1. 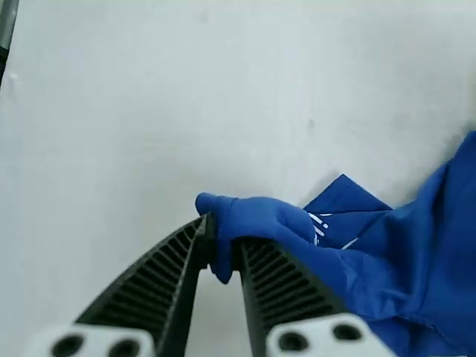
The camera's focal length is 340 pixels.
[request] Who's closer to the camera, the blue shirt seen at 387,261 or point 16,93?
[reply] the blue shirt seen at 387,261
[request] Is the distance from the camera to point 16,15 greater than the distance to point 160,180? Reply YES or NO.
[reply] YES
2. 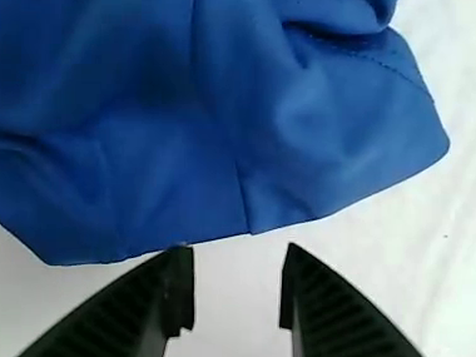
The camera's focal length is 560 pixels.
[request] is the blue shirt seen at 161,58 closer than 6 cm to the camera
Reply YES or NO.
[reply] NO
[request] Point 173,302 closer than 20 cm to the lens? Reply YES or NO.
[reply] YES
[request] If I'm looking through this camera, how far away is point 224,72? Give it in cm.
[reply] 13.1 cm
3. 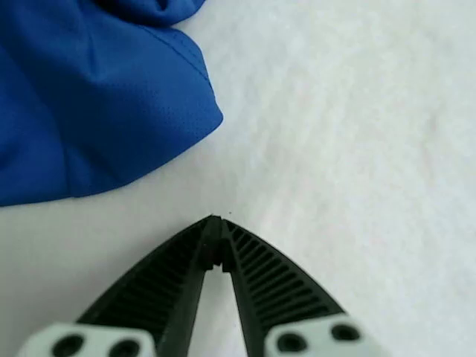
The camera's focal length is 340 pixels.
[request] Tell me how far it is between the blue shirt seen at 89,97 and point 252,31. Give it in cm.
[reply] 7.1 cm
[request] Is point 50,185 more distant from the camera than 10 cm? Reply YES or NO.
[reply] YES
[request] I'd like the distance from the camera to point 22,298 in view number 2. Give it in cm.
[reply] 21.2 cm
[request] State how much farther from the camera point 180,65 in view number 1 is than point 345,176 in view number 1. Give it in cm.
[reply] 8.8 cm
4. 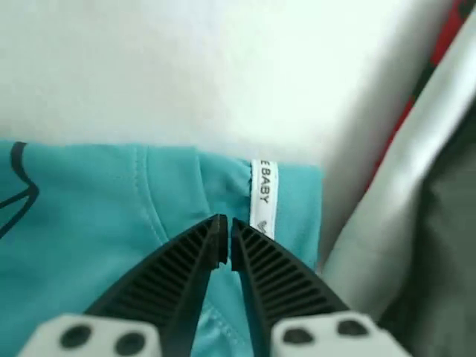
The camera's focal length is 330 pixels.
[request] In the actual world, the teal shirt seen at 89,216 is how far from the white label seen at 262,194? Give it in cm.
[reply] 7.1 cm
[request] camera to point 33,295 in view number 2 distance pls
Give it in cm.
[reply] 21.1 cm
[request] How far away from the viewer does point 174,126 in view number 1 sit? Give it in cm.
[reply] 32.7 cm
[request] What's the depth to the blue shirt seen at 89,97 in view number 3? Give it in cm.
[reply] 11.4 cm
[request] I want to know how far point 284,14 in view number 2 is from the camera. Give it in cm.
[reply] 13.8 cm
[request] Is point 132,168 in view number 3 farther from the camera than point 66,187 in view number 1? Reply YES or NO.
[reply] NO
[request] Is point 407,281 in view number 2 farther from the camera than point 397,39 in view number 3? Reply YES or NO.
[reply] YES
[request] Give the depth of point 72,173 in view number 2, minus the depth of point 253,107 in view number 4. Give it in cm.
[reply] 4.3 cm
